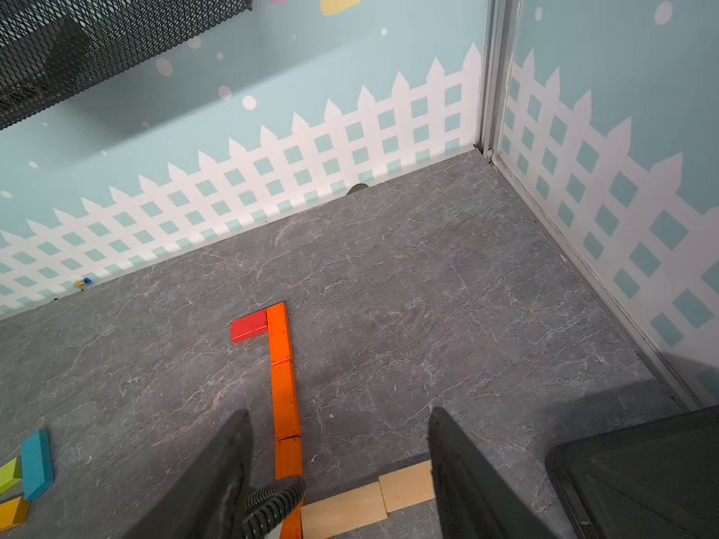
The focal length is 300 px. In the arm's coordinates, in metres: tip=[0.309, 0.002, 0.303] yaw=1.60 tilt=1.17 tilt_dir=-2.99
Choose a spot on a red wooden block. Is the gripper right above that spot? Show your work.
Red wooden block: pixel (249, 325)
Spot straight below the gripper: (416, 499)
Gap right in the image ≈ -0.230 m
Gap up in the image ≈ 0.209 m
Image right, in the arm's axes = (cos(yaw), sin(yaw)) = (cos(1.60), sin(1.60)) = (-0.029, 1.000)
Image up, in the arm's axes = (-sin(yaw), cos(yaw)) = (-1.000, -0.029)
Move = gap right × image right + gap up × image up = -0.230 × (-0.029, 1.000) + 0.209 × (-1.000, -0.029) = (-0.202, -0.236) m
Target = tip + move = (0.309, 0.002) + (-0.202, -0.236) = (0.107, -0.234) m
Length of the move = √((-0.202)² + (-0.236)²) = 0.311 m
Lined up (within 0.02 m)? 0.311 ≥ 0.02, so no
